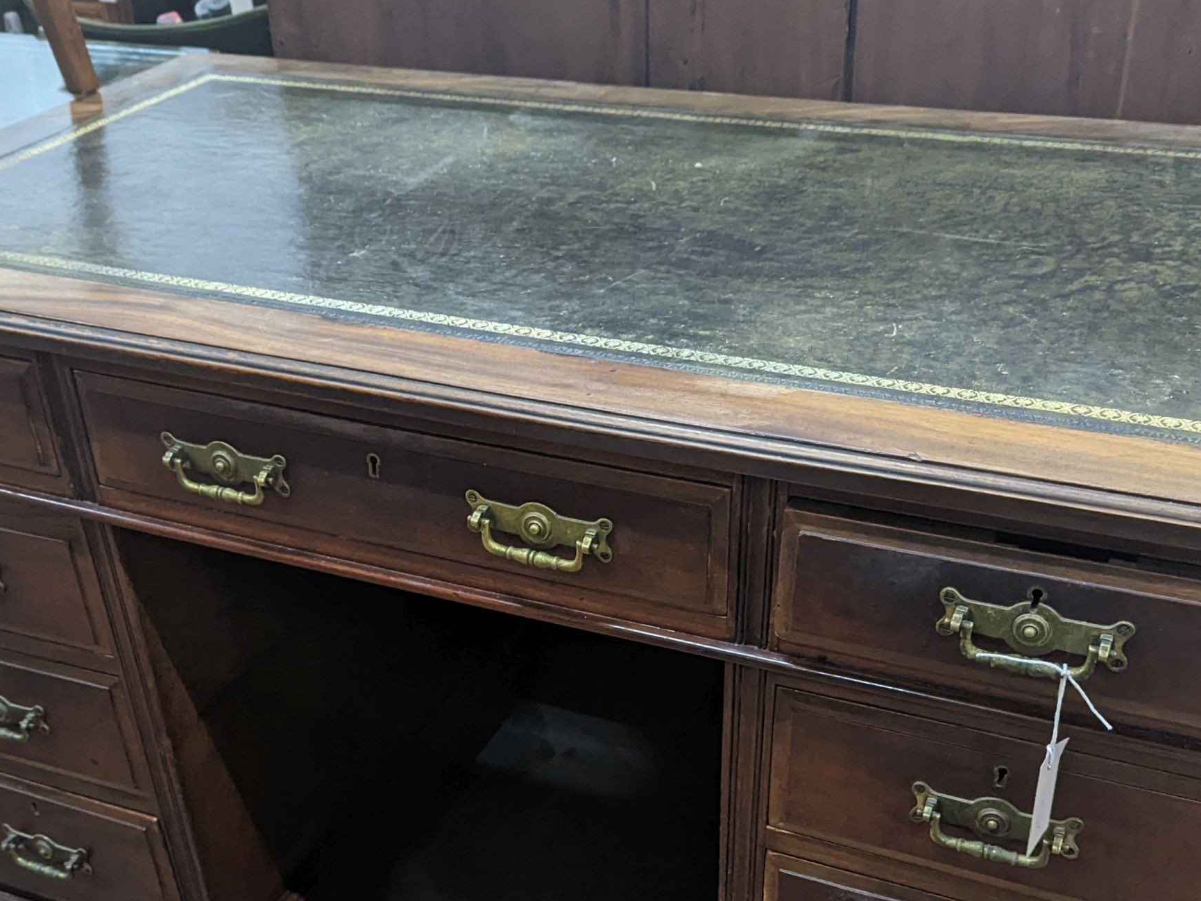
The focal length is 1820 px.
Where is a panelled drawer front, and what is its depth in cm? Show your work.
Location: (422, 504)
Endpoints: (84, 423), (728, 566)
Apparent size = sqrt((728 - 84)^2 + (566 - 423)^2) = 660 px
True size: about 45.3 cm
Distance from the camera = focal length * true size / apparent size = 1820 * 45.3 / 660 = 124.9 cm
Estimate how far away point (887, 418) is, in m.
1.10
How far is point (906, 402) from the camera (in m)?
1.12
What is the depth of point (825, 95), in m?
1.66
